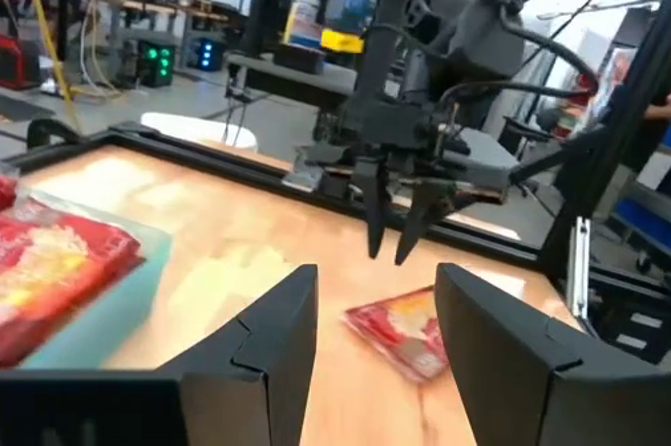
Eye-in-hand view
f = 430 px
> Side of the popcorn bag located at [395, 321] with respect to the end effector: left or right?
right
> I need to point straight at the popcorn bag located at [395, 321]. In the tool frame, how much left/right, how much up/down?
right: 0.049 m and down: 0.200 m
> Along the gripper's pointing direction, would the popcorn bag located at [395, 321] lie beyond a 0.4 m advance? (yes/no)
no
